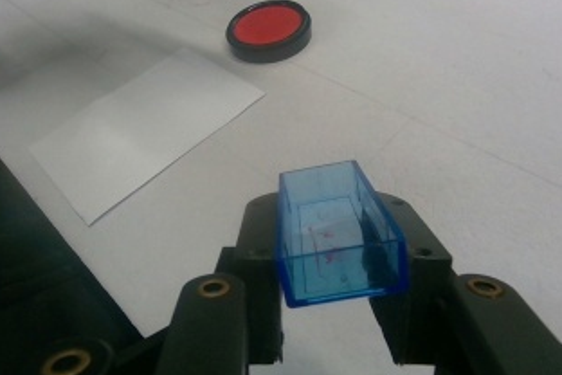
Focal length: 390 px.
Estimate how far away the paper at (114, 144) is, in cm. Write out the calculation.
Physical size ≈ 14.4 cm
Edge pixels: (59, 186), (218, 68)
Size in pixels = sqrt((218 - 59)^2 + (186 - 68)^2) = 198 px
Distance = focal length * physical size / size in pixels = 390 * 14.4 / 198 = 28.4 cm
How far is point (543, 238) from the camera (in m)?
0.192
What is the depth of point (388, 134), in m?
0.245
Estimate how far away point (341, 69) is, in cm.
28.7
